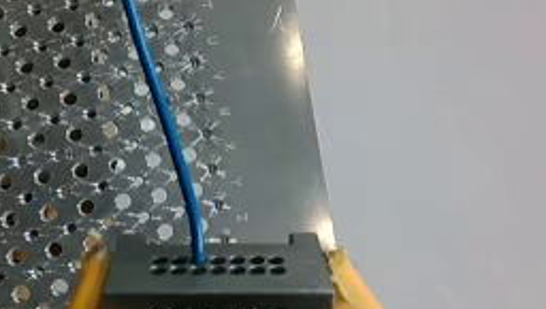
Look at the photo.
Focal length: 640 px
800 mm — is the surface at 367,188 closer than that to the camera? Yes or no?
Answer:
yes
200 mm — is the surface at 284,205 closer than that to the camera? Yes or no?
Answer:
no
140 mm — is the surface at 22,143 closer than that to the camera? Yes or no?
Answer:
no
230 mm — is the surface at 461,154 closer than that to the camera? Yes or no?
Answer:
no
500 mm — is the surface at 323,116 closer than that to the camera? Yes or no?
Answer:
yes
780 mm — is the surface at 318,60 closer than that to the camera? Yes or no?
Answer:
yes
